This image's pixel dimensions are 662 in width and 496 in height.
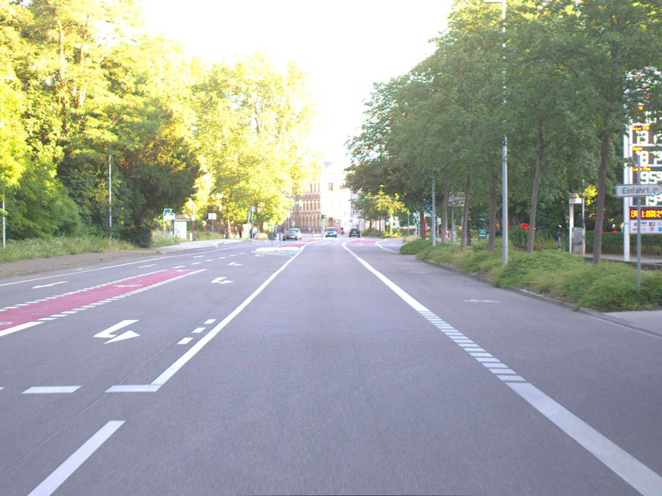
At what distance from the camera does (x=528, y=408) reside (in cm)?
1204

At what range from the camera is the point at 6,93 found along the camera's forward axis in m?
63.9

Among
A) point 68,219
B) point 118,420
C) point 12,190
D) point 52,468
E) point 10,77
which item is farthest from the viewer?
point 68,219

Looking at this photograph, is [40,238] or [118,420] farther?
[40,238]

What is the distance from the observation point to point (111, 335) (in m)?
20.0

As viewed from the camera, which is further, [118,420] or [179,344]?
[179,344]

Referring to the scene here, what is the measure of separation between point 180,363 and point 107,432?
5.15 m

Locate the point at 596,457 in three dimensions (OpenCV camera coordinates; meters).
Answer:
(1.79, 1.40, 9.53)

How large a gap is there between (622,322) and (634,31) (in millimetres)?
7859

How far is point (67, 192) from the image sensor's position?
254 ft

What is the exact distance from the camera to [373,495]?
8125mm

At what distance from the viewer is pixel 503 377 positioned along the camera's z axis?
47.7 ft

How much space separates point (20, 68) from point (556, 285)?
49.9 meters

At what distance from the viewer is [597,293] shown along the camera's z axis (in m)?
28.0

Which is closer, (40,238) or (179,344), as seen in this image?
(179,344)

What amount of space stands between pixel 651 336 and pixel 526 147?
20.6 m

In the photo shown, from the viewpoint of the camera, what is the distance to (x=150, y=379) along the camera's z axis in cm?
1396

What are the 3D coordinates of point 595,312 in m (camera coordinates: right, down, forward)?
(5.04, 1.23, 26.94)

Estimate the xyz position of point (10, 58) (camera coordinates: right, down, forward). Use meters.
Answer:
(-17.51, -10.28, 77.68)

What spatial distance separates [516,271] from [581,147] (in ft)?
12.6

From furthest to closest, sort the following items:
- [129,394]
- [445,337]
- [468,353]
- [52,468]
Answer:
1. [445,337]
2. [468,353]
3. [129,394]
4. [52,468]

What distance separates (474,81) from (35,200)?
3096 centimetres

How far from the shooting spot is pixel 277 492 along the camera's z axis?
8174 mm
